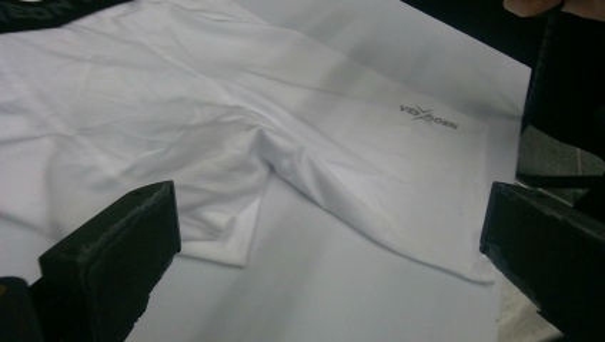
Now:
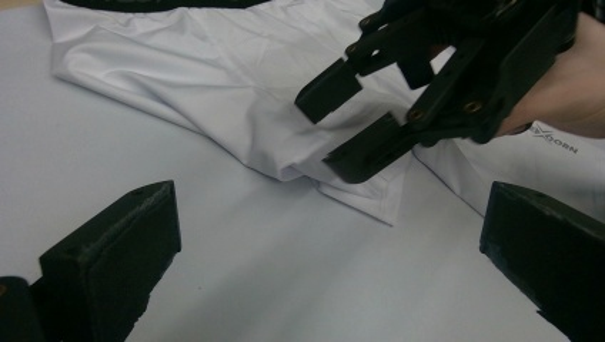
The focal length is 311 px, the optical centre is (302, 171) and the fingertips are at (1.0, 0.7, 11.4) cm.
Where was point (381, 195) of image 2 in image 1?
[225, 233]
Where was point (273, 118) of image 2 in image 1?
[73, 175]
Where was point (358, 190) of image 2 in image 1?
[196, 234]
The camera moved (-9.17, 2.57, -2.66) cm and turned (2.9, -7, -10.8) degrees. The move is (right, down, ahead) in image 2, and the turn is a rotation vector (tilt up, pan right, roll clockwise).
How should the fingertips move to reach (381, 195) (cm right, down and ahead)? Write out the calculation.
In image 1: (225, 233)
Lens distortion: small
Corrected for the turn = (225, 233) rotated by (-2.9, 7, 10.8) degrees = (252, 236)
Shift in x = 252 - 381 = -129 px
Pixels from centre = 252 - 302 = -50 px
Depth = (focal length · move right - pixels from centre · move ahead) / shift = (311 · (-9.17) - (-50) · (-2.66)) / (-129) = (-2851.87 - 133) / (-129) = -2984.87 / (-129) = 23.1 cm
Right of the camera = (x - centre x) · depth / focal length = (381 - 302) · 23.1 / 311 = 5.9 cm
Down from the camera = (y - centre y) · depth / focal length = (195 - 171) · 23.1 / 311 = 1.8 cm
From the fingertips = (right, down, depth) - fingertips = (5.9, 1.8, 23.1) - (1.0, 0.7, 11.4) = (4.9, 1.1, 11.7) cm
If I closed now, would that point be between the fingertips? no
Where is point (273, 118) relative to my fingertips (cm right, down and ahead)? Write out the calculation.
In image 1: (73, 175)
Lens distortion: small
Corrected for the turn = (73, 175) rotated by (-2.9, 7, 10.8) degrees = (129, 153)
Shift in x = 129 - 273 = -144 px
Pixels from centre = 129 - 302 = -173 px
Depth = (focal length · move right - pixels from centre · move ahead) / shift = (311 · (-9.17) - (-173) · (-2.66)) / (-144) = (-2851.87 - 460.18) / (-144) = -3312.05 / (-144) = 23.0 cm
Right of the camera = (x - centre x) · depth / focal length = (273 - 302) · 23.0 / 311 = -2.1 cm
Down from the camera = (y - centre y) · depth / focal length = (118 - 171) · 23.0 / 311 = -3.9 cm
From the fingertips = (right, down, depth) - fingertips = (-2.1, -3.9, 23.0) - (1.0, 0.7, 11.4) = (-3.1, -4.6, 11.6) cm
If I closed now, would that point be between the fingertips? no
